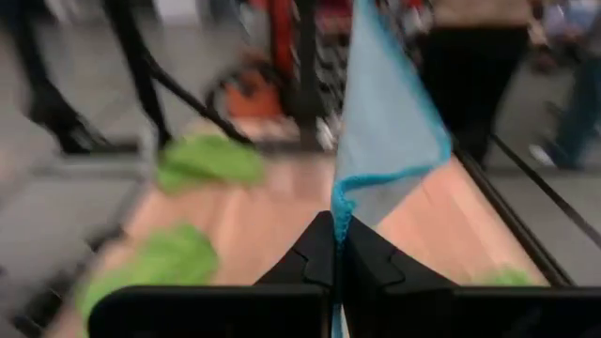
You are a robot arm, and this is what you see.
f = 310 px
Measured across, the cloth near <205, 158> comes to 10.3 centimeters.
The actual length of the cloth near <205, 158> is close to 21.7 centimeters.
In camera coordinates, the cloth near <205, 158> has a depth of 66.7 centimeters.
